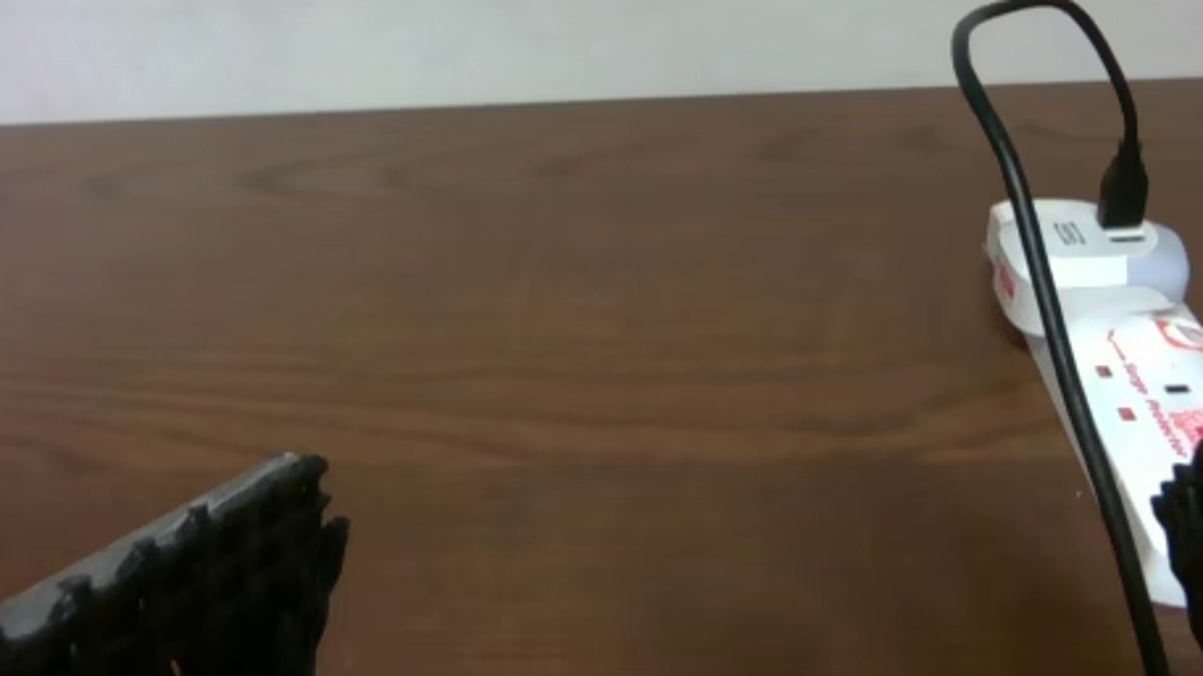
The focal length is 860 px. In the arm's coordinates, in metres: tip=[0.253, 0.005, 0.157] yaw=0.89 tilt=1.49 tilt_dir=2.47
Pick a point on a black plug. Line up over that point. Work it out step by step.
Black plug: at (1125, 172)
Going straight down, the gripper lands: below the picture
Offset right in the picture ≈ 0.147 m
Offset up in the picture ≈ 0.232 m
Picture right, in the arm's axes = (cos(yaw), sin(yaw)) = (cos(0.89), sin(0.89)) = (0.629, 0.777)
Picture up, in the arm's axes = (-sin(yaw), cos(yaw)) = (-0.777, 0.629)
Move = offset right · picture right + offset up · picture up = 0.147 · (0.629, 0.777) + 0.232 · (-0.777, 0.629) = (-0.088, 0.260) m
Target = tip + move = (0.253, 0.005) + (-0.088, 0.260) = (0.165, 0.265) m
Distance to move = √((-0.088)² + 0.260²) = 0.274 m
Lined up before the move (within 0.02 m)? 0.274 ≥ 0.02, so no
